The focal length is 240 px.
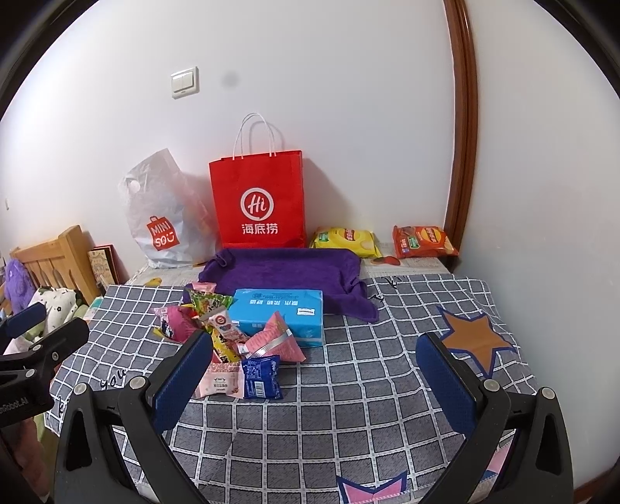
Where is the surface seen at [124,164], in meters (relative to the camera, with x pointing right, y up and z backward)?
(-0.636, 0.333, -0.555)

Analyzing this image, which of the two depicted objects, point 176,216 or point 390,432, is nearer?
point 390,432

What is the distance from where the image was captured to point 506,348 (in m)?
0.305

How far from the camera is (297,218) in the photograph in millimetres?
574

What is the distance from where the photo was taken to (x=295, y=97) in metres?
0.512

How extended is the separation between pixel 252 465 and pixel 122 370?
10.59 inches

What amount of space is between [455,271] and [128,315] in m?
0.942

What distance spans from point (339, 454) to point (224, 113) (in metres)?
0.753

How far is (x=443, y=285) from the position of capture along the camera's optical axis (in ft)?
1.646

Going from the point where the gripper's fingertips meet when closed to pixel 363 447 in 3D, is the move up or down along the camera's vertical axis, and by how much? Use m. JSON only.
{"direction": "down", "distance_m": 0.179}

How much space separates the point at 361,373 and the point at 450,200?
0.608 meters

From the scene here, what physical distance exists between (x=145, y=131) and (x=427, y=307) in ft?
2.962

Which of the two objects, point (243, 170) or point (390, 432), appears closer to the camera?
point (390, 432)

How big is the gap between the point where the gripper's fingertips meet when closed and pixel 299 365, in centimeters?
23.5

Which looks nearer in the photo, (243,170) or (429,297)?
(429,297)

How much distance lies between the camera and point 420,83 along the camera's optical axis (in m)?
0.478

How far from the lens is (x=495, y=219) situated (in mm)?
488

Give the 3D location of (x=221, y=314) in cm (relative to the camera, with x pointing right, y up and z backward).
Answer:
(-12.0, -6.5, -28.7)

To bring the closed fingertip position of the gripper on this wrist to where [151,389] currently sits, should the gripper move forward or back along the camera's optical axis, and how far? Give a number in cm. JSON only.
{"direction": "back", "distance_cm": 7.0}

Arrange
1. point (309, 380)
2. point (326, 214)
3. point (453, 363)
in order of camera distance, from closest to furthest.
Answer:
point (453, 363), point (309, 380), point (326, 214)

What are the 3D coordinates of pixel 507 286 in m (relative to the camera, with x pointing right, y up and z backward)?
(0.474, -0.056, -0.447)

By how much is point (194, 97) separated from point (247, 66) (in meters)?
0.170

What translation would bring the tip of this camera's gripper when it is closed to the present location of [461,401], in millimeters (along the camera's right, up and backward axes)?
(49, -11, 69)

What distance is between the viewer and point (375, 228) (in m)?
0.713

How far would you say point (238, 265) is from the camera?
597 millimetres

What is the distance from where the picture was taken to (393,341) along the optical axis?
0.366 m

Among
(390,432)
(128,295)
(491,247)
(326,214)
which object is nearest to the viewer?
(390,432)
